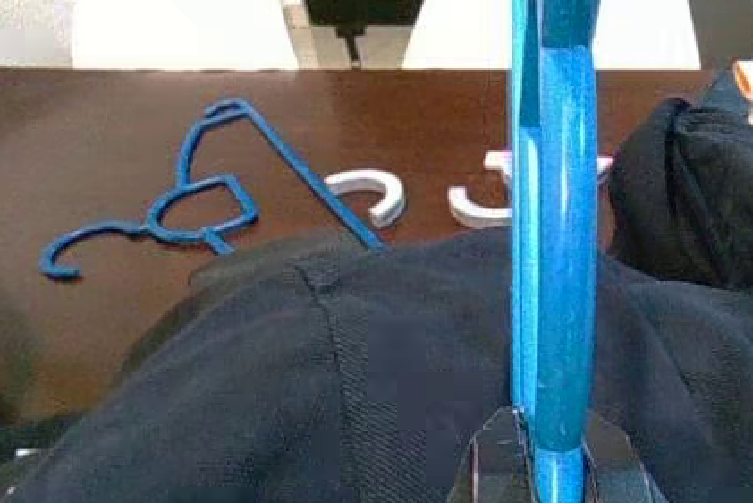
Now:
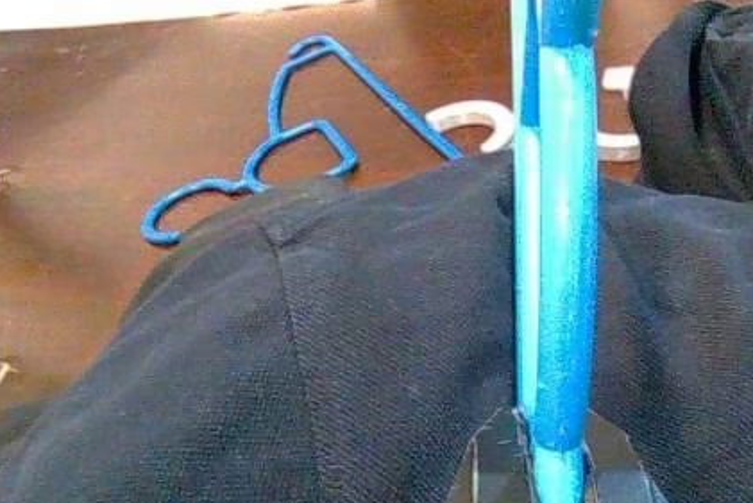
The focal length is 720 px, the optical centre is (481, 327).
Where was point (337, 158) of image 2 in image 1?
[238, 211]
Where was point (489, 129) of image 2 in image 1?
[380, 195]
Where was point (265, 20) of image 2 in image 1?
[184, 80]
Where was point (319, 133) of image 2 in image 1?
[224, 187]
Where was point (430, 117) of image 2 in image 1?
[329, 180]
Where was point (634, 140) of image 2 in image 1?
[502, 213]
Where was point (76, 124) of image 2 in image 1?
out of view
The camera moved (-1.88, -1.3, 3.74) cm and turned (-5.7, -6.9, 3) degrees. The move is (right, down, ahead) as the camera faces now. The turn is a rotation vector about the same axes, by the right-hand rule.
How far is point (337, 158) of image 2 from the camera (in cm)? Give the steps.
Match in image 1: (238, 211)
Lens distortion: small
Corrected for the turn = (238, 211) rotated by (5.7, 6.9, -3) degrees = (320, 152)
Disparity in x = 320 − 337 = -17 px
Pixels from centre = 320 − 481 = -161 px
Depth = (focal length × move right − pixels from centre × move ahead) ÷ disparity = (720 × (-1.88) − (-161) × 3.74) ÷ (-17) = (-1353.6 − (-602.14)) ÷ (-17) = -751.46 ÷ (-17) = 44.2 cm
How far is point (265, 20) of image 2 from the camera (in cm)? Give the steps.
Match in image 1: (184, 80)
Lens distortion: small
Corrected for the turn = (184, 80) rotated by (5.7, 6.9, -3) degrees = (258, 23)
Disparity in x = 258 − 265 = -7 px, too small to triangulate
Estimated depth ≈ 65.8 cm
